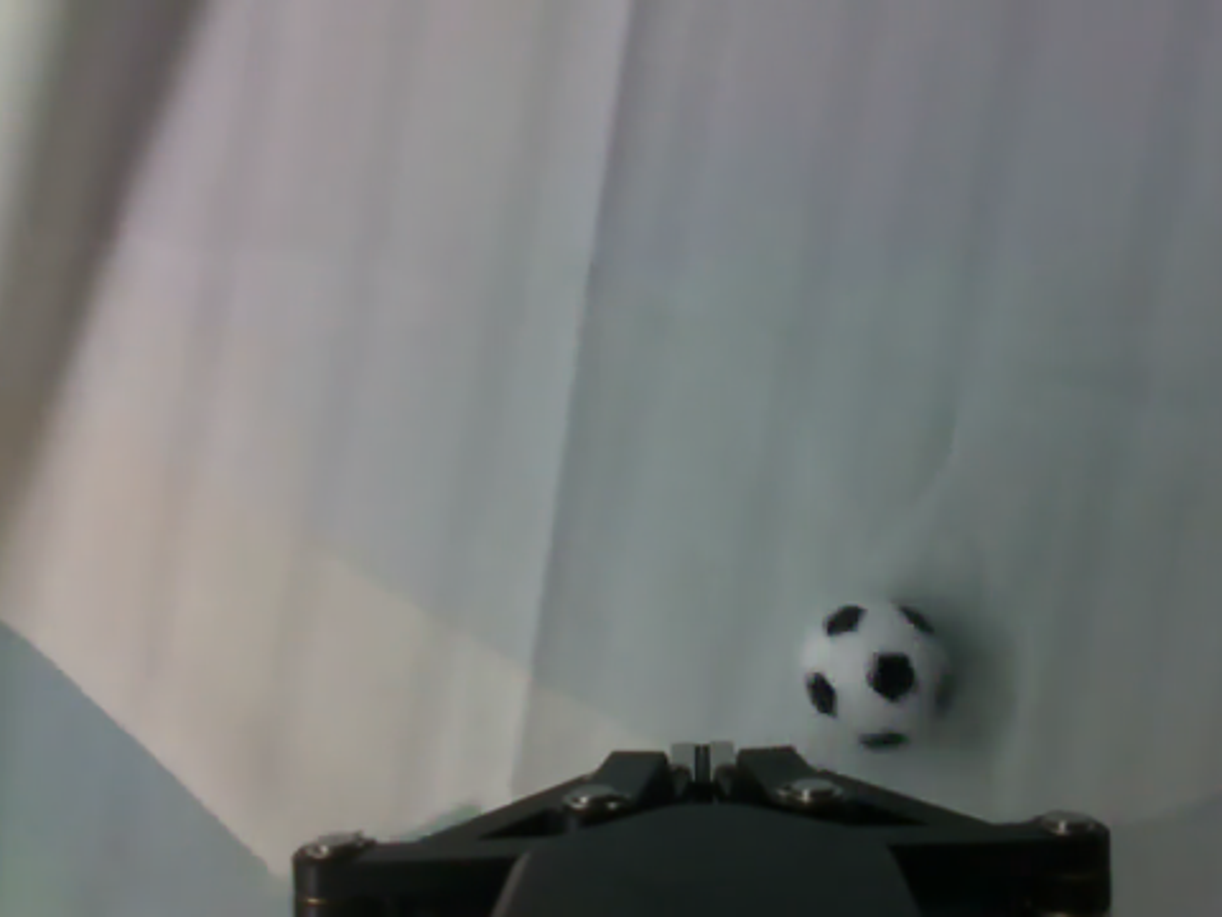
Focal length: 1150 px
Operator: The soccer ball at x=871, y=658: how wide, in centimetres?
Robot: 3.5 cm.
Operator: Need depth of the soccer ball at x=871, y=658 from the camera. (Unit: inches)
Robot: 11.3 in.
